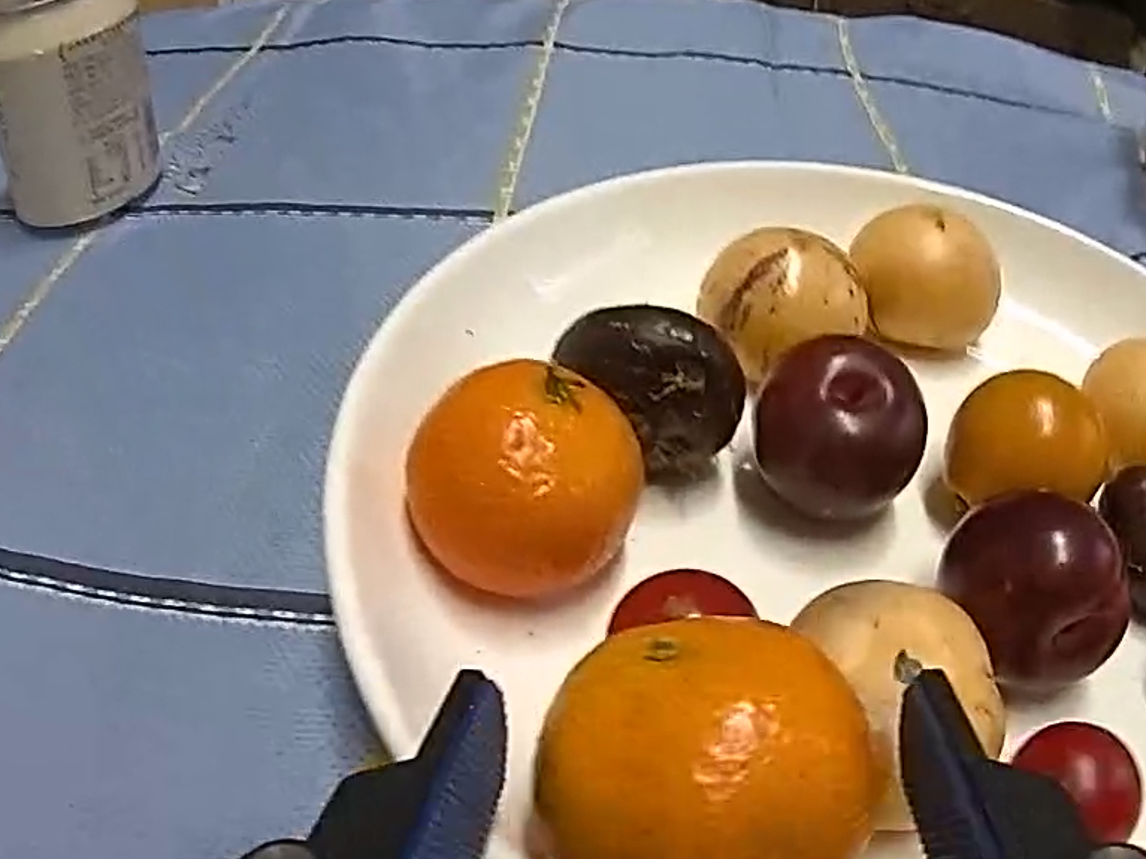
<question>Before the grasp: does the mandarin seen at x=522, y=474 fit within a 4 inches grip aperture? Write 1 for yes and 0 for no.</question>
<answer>1</answer>
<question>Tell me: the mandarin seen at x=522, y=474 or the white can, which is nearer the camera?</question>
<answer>The mandarin is the nearer one.</answer>
